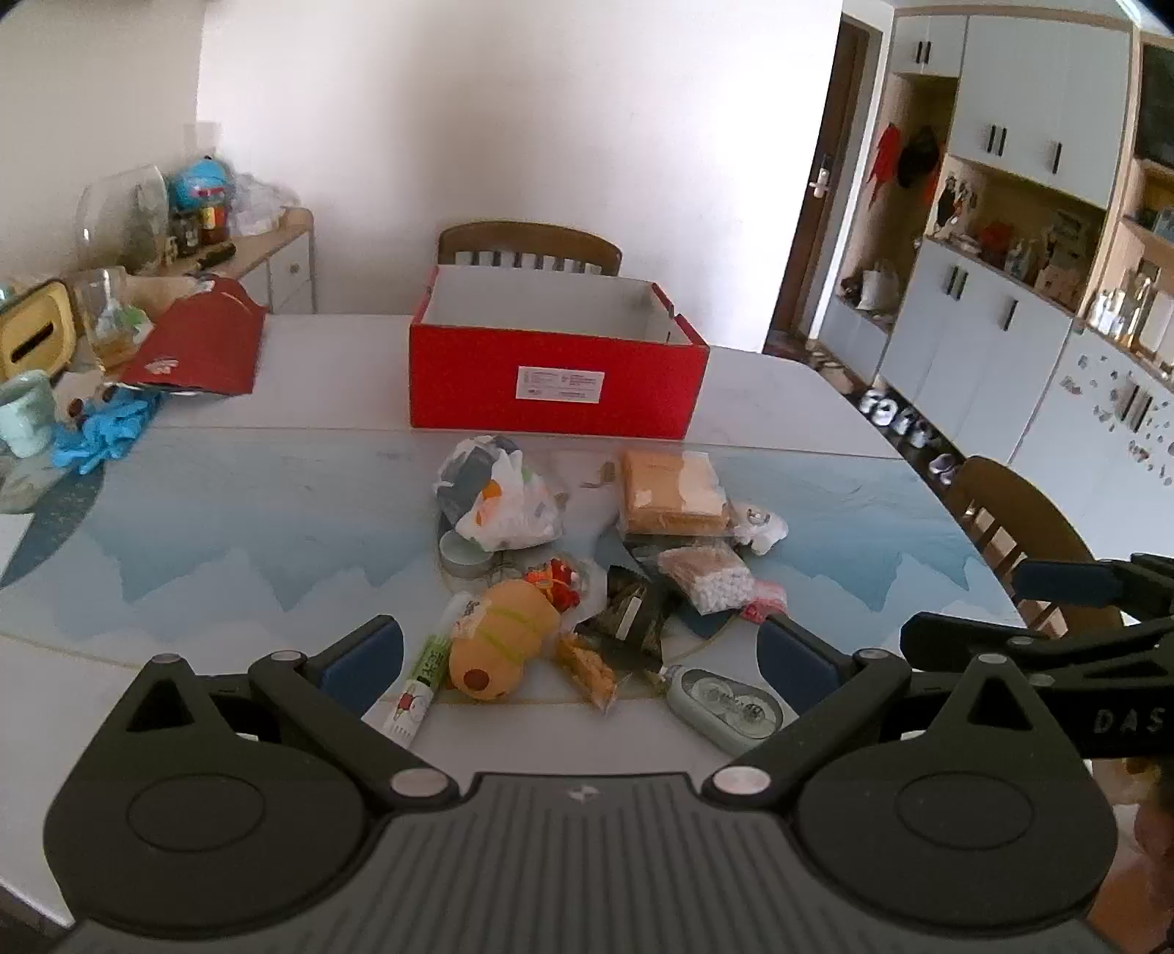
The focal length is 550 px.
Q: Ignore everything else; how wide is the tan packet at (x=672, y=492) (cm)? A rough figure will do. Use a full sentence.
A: The tan packet at (x=672, y=492) is approximately 9 cm in width.
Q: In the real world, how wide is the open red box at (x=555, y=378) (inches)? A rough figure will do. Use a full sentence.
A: The physical width of the open red box at (x=555, y=378) comes out to 11 in.
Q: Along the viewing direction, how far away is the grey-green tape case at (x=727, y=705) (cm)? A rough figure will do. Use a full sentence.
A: The estimated depth of the grey-green tape case at (x=727, y=705) from the camera is 30 cm.
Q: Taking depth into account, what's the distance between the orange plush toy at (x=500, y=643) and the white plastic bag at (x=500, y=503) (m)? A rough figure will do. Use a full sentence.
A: The 3D distance between the orange plush toy at (x=500, y=643) and the white plastic bag at (x=500, y=503) comes to 0.11 m.
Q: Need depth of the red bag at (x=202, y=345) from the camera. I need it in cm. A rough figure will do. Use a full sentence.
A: The range from the camera to the red bag at (x=202, y=345) is 52 cm.
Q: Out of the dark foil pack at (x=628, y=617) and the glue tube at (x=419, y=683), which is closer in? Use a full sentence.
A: Between the dark foil pack at (x=628, y=617) and the glue tube at (x=419, y=683), the one that comes first in depth is the glue tube.
